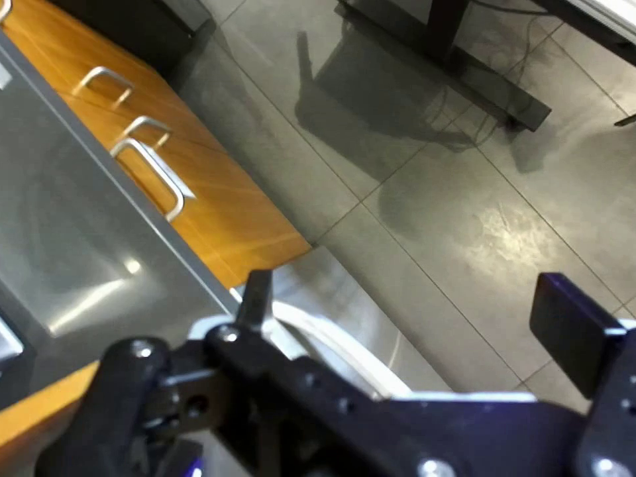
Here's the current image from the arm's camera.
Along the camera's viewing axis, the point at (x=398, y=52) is 119.9 cm out.
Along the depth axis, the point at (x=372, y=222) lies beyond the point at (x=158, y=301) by 76.5 cm.
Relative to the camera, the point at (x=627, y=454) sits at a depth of 7.2 cm.
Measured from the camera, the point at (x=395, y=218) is 121.1 cm away.
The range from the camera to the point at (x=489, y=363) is 118.8 cm.
